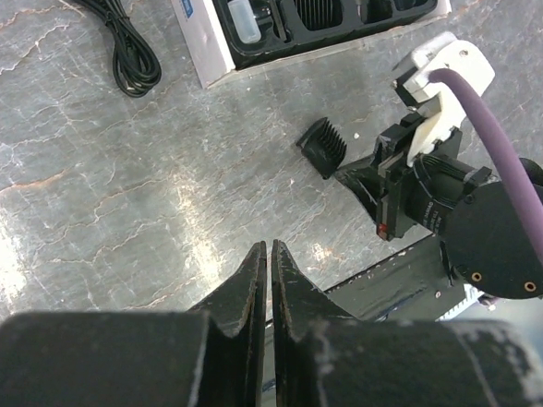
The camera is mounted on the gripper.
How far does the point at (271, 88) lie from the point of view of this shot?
34.3cm
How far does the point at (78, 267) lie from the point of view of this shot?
27.0cm
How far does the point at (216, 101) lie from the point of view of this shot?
31.7cm
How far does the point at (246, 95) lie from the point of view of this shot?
33.1cm
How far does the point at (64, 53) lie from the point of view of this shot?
25.8cm
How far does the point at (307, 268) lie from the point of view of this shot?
37.5cm
